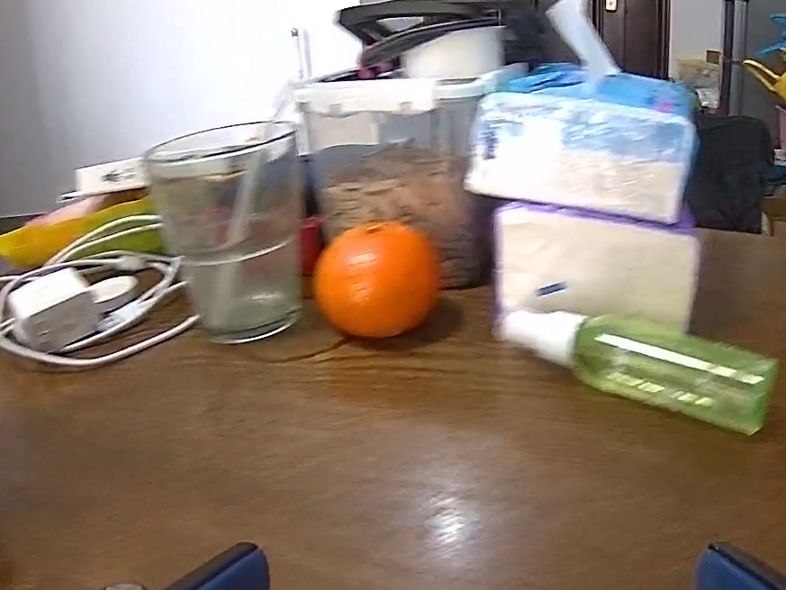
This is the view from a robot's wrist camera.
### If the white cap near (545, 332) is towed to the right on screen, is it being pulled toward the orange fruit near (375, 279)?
no

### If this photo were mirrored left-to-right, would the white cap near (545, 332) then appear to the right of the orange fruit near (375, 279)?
no

